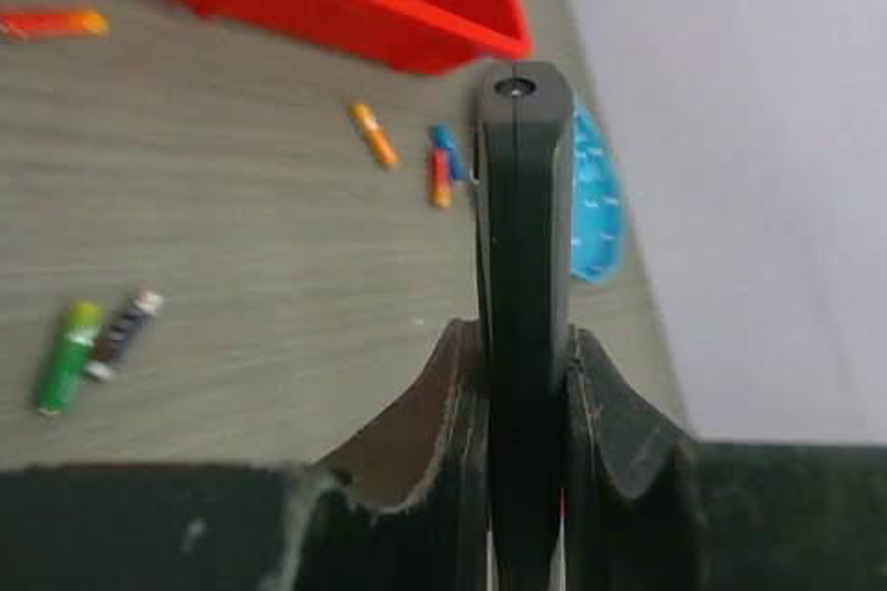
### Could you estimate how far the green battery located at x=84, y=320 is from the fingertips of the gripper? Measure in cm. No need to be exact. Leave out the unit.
21

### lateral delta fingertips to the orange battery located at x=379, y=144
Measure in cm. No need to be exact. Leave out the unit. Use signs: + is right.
-9

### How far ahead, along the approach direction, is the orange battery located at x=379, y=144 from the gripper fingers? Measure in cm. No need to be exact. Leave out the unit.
25

